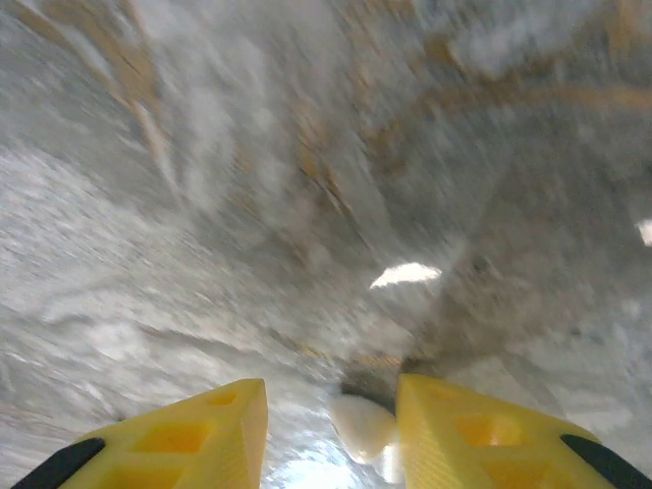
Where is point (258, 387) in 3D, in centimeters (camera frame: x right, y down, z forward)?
(-1.5, 3.1, 8.5)

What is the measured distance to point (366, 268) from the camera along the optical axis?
80 mm

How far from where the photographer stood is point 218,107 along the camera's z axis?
71mm

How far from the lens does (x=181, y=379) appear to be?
0.12 meters

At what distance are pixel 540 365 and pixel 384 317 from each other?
0.107ft

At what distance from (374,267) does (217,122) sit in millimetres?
40

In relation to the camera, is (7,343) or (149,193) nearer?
(149,193)

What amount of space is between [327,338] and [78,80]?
0.07m

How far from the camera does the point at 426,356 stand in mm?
88

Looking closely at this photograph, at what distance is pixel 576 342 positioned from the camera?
7.5 centimetres

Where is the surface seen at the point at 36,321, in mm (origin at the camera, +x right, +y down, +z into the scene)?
(-94, 25, 128)

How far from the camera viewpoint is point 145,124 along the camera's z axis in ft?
0.25

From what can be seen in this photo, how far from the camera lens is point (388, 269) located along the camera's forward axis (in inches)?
3.09

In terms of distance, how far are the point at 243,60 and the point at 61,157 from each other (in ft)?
0.17

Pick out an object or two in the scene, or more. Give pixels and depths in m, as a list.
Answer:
- earbud (362, 426): 0.095 m

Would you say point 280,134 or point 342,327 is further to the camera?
point 342,327

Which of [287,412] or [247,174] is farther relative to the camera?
[287,412]

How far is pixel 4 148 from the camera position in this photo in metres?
0.09
